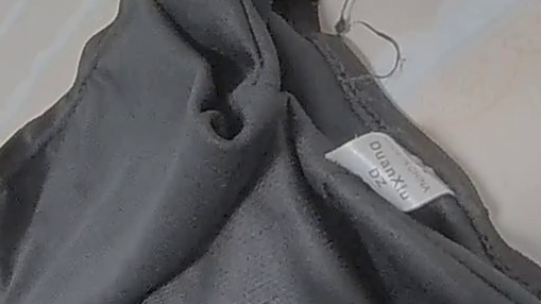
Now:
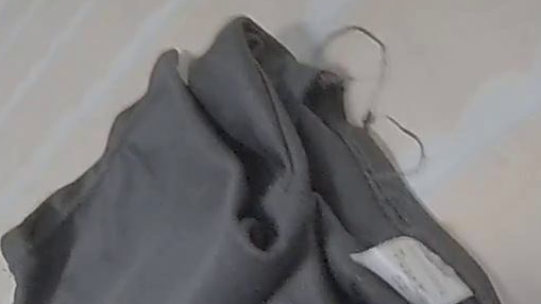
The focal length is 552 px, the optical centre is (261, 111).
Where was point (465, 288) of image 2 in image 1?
[446, 187]
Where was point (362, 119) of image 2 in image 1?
[336, 27]
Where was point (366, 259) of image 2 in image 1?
[340, 156]
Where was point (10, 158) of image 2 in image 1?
out of view
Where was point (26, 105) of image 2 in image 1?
[2, 49]
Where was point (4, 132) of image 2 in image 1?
out of view
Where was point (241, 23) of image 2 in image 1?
out of view
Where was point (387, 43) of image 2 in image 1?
out of view
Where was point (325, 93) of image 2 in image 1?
out of view
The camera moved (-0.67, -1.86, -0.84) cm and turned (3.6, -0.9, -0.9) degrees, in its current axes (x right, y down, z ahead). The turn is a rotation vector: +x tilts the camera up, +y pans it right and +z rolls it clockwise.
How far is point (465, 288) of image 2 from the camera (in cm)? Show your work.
In image 1: (446, 187)
Lens distortion: too large to triangulate
Depth ≈ 13.2 cm
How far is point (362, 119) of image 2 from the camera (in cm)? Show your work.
In image 1: (336, 27)
Lens distortion: small
With the camera's turn undone = (336, 27) rotated by (-3.6, 0.9, 0.9) degrees = (345, 63)
Disparity in y = 63 − 119 = -56 px
Pixels from centre = 63 − 111 = -48 px
Depth = (focal length × move down − pixels from centre × move ahead) / disparity = (552 × (-1.86) − (-48) × (-0.84)) / (-56) = (-1026.72 − 40.32) / (-56) = -1067.04 / (-56) = 19.1 cm
